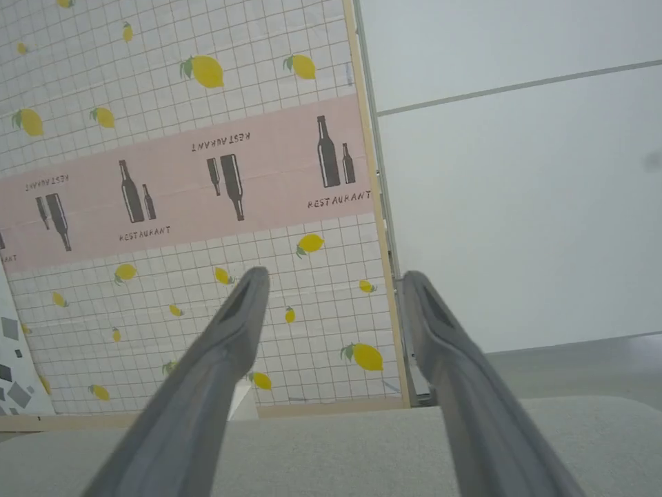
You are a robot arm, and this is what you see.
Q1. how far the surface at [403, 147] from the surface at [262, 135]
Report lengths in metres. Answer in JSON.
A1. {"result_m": 0.430}

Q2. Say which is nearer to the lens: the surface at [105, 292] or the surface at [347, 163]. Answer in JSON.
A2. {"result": "surface at [347, 163]"}

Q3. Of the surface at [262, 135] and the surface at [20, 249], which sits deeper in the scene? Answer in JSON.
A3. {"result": "surface at [20, 249]"}

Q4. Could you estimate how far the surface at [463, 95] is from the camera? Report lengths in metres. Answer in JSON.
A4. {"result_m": 1.023}

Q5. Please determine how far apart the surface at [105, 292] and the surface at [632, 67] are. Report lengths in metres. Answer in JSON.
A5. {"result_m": 1.727}

